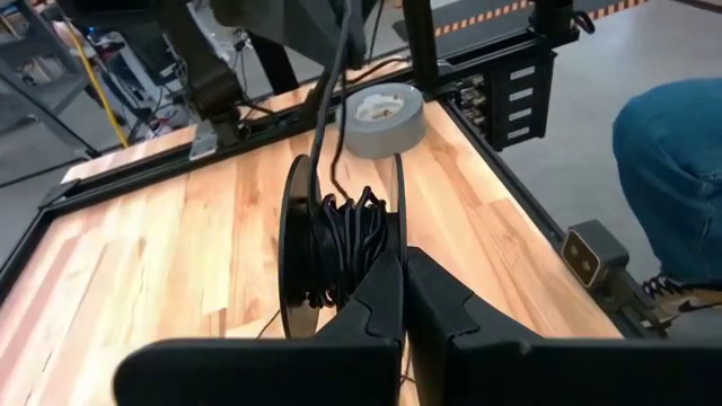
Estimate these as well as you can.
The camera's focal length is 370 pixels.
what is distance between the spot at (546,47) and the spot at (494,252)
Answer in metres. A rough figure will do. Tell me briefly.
The spot at (546,47) and the spot at (494,252) are 0.46 metres apart.
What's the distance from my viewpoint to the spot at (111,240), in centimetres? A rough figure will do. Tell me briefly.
From the viewpoint of this photo, the spot at (111,240) is 57 centimetres away.
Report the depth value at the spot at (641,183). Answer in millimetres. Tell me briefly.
The spot at (641,183) sits 590 millimetres from the camera.
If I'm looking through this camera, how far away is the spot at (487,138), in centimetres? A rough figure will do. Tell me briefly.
The depth of the spot at (487,138) is 75 centimetres.
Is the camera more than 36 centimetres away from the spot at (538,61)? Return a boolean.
true
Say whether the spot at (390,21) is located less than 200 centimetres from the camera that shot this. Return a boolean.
false
